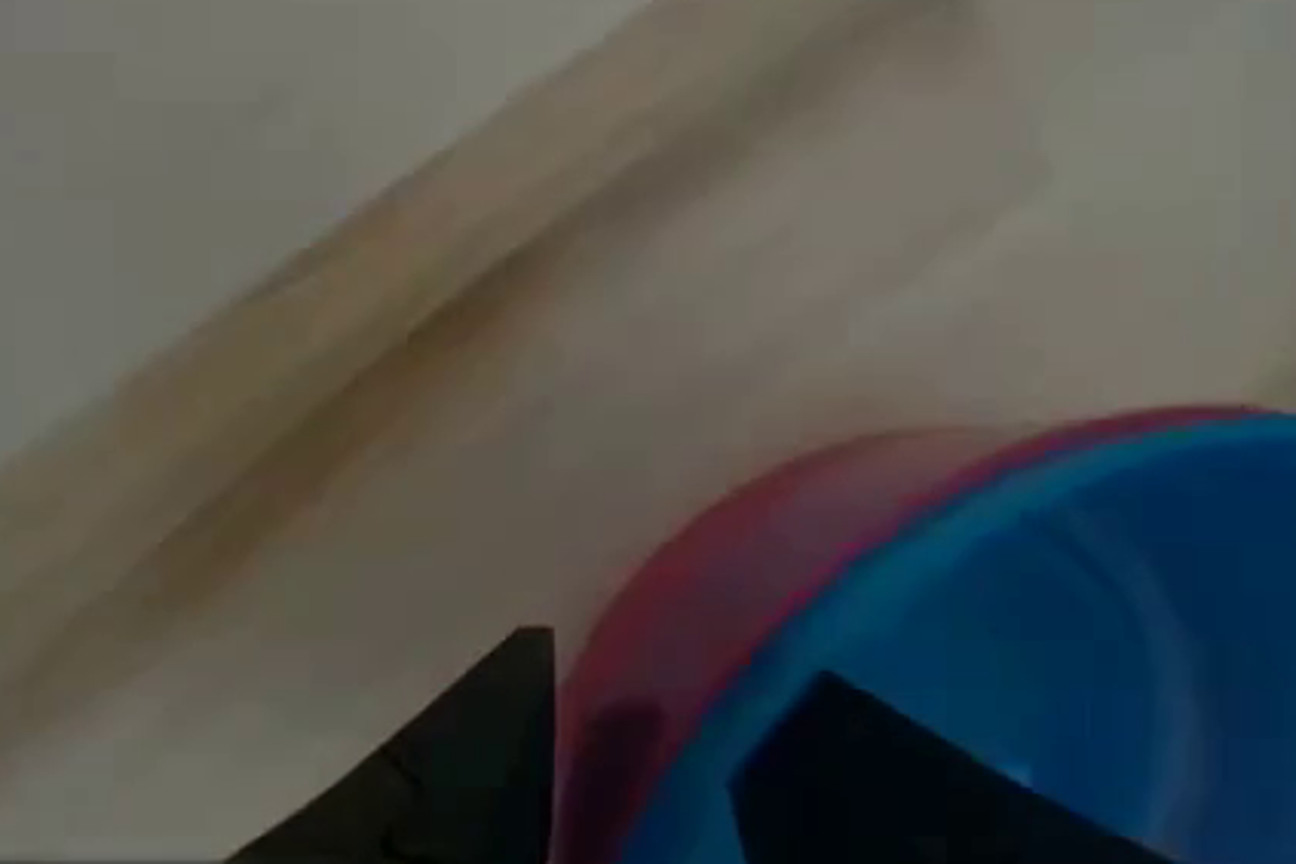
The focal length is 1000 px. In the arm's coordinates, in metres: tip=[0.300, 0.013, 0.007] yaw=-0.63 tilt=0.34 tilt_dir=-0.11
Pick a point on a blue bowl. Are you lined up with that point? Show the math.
Blue bowl: pixel (1168, 660)
Spot straight below the gripper: (600, 642)
Offset right in the image ≈ 0.081 m
Offset up in the image ≈ -0.006 m
Image right, in the arm's axes = (cos(yaw), sin(yaw)) = (cos(-0.63), sin(-0.63)) = (0.808, -0.589)
Image up, in the arm's axes = (-sin(yaw), cos(yaw)) = (0.589, 0.808)
Move = offset right × image right + offset up × image up = 0.081 × (0.808, -0.589) + (-0.006) × (0.589, 0.808) = (0.062, -0.053) m
Target = tip + move = (0.300, 0.013) + (0.062, -0.053) = (0.362, -0.040) m
Length of the move = √(0.062² + (-0.053)²) = 0.082 m
Lined up (within 0.02 m)? 0.082 ≥ 0.02, so no
